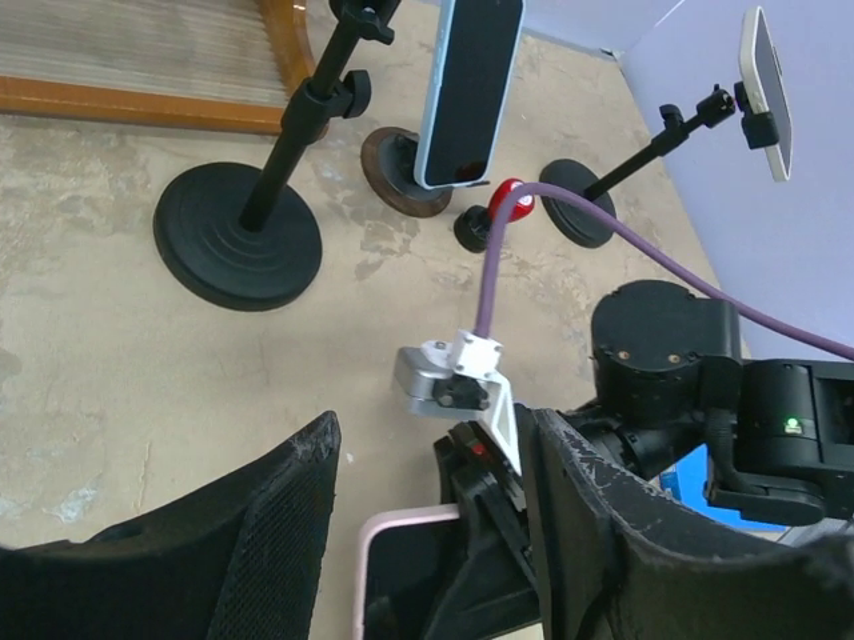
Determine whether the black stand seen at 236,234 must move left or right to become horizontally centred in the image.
Right
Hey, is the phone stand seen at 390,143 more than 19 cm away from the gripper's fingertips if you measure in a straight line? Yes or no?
Yes
